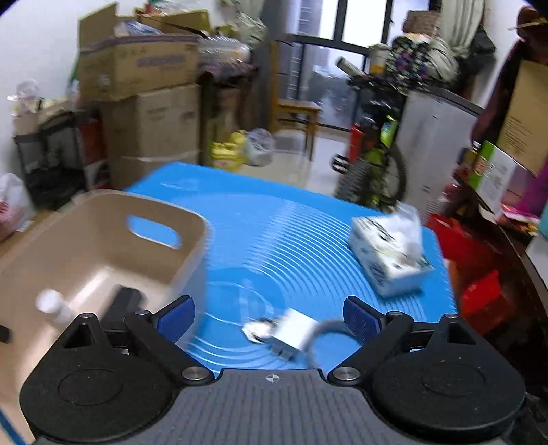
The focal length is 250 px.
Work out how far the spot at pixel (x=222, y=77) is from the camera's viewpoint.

Approx. 107.5 cm

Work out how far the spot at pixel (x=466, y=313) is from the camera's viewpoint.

Approx. 65.0 cm

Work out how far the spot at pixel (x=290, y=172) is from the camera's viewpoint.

Approx. 183.5 cm

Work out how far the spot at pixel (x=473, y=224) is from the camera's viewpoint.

Approx. 93.4 cm

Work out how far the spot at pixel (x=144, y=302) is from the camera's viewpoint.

Approx. 30.3 cm

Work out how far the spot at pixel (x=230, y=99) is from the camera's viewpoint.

Approx. 144.9 cm

